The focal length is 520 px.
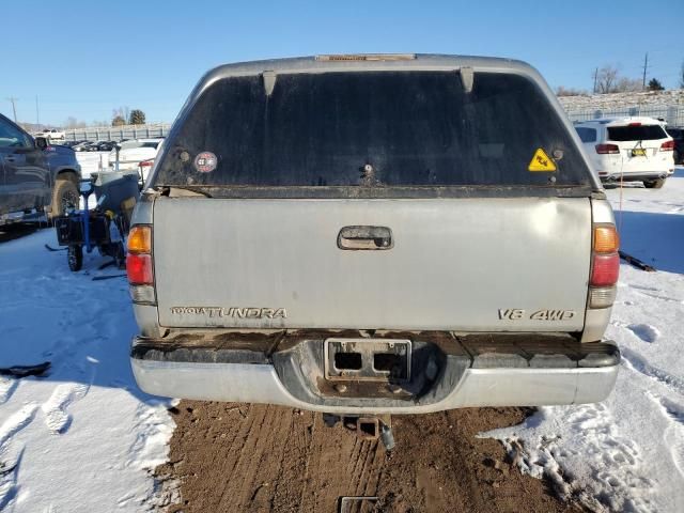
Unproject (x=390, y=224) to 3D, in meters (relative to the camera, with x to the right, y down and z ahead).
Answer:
(0.22, -0.14, 2.41)

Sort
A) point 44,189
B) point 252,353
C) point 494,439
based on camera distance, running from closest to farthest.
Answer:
point 252,353 → point 494,439 → point 44,189

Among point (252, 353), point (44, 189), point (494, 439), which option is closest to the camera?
point (252, 353)

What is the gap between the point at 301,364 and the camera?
2475 millimetres

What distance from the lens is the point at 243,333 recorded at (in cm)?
260

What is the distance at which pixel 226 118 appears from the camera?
2.73 metres

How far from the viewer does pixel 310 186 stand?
8.27 feet

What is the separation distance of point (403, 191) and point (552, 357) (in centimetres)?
101

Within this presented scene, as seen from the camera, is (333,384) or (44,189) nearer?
(333,384)

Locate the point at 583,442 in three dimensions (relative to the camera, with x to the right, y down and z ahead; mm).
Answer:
(1422, 1101, 3094)

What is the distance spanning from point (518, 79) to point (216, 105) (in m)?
1.60

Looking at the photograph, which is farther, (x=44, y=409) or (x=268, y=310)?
(x=44, y=409)

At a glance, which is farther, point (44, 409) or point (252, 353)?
point (44, 409)

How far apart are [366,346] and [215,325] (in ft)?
2.44

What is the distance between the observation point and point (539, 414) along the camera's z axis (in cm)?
348

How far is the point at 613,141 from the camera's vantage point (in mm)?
14164

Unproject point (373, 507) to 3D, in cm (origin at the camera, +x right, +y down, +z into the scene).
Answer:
(16, 127, 266)

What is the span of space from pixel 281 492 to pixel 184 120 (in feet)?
6.67

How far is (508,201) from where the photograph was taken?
7.88 feet

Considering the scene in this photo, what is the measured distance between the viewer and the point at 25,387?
387 cm

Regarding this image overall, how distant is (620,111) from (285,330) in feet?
138

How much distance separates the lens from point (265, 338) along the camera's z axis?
256 cm

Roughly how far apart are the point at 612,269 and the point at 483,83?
1148mm
